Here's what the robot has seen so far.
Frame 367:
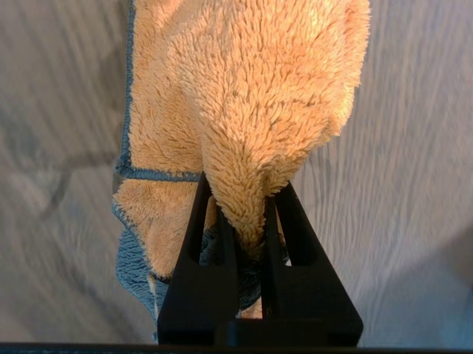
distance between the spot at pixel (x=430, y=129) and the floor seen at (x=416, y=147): 1.6 centimeters
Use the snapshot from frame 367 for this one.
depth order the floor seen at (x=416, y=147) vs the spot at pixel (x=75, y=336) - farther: the spot at pixel (x=75, y=336)
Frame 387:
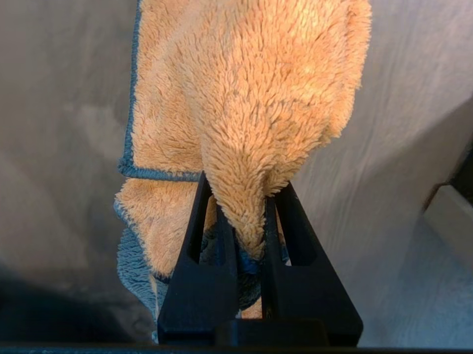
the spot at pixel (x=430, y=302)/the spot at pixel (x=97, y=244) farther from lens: the spot at pixel (x=430, y=302)
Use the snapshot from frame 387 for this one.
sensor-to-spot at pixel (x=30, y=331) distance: 40.9 centimeters
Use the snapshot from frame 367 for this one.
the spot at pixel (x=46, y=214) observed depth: 20.7 centimeters
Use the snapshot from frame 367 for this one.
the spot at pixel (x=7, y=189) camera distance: 18.9 centimeters
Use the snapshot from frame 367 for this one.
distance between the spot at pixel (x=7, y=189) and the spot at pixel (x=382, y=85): 24.6 centimeters
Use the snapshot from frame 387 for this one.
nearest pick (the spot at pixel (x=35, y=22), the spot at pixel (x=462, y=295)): the spot at pixel (x=35, y=22)
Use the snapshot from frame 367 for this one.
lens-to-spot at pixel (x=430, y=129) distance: 23.2 centimeters
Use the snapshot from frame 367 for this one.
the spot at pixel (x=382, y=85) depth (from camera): 20.1 centimeters
